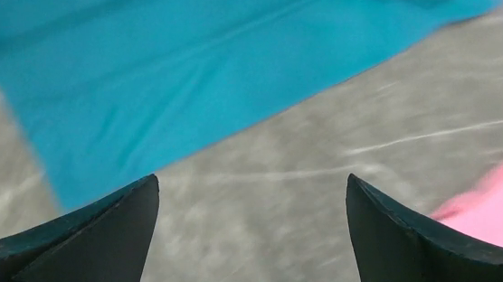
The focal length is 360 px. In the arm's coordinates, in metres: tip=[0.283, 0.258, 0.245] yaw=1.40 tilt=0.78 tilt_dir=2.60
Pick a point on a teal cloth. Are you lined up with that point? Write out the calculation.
Teal cloth: pixel (136, 42)
Spot straight below the gripper: (184, 123)
Error right in the image ~ -0.043 m
Error up in the image ~ 0.081 m
Image right, in the arm's axes = (cos(yaw), sin(yaw)) = (cos(1.40), sin(1.40)) = (0.170, 0.985)
Image up, in the arm's axes = (-sin(yaw), cos(yaw)) = (-0.985, 0.170)
Move = error right * image right + error up * image up = -0.043 * (0.170, 0.985) + 0.081 * (-0.985, 0.170) = (-0.087, -0.029) m
Target = tip + move = (0.283, 0.258) + (-0.087, -0.029) = (0.196, 0.229) m
Length of the move = sqrt((-0.087)**2 + (-0.029)**2) = 0.092 m
Lined up (within 0.02 m)? 0.092 >= 0.02, so no
